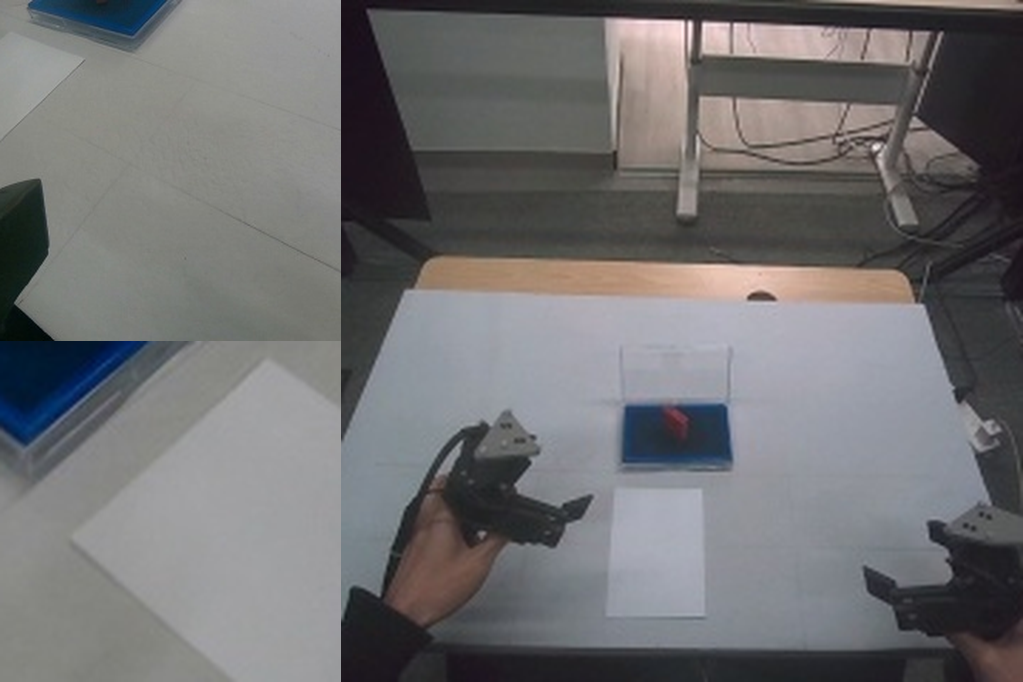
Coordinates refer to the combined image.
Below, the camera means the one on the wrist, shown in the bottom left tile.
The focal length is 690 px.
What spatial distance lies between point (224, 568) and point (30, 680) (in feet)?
0.223

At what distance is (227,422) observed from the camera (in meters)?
0.244

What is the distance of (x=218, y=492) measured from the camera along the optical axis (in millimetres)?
228

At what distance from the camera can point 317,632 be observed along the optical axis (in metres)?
0.209

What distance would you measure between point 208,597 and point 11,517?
6.4 cm

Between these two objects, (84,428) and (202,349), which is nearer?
(84,428)

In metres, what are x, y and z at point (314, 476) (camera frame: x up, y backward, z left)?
(0.011, -0.239, -0.045)

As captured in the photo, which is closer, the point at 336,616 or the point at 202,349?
the point at 336,616

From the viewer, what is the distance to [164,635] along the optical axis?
0.199m

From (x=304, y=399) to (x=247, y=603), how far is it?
83mm

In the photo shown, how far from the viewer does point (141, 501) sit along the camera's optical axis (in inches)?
8.69

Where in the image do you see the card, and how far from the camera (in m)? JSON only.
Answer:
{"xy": [332, 610], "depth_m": 0.214}

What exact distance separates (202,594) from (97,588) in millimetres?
31

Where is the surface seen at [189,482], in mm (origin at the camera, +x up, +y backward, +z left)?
(9, -228, -5)

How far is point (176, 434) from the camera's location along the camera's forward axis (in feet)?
0.779

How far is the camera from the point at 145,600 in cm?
20.3

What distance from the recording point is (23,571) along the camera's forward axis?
20.0 centimetres
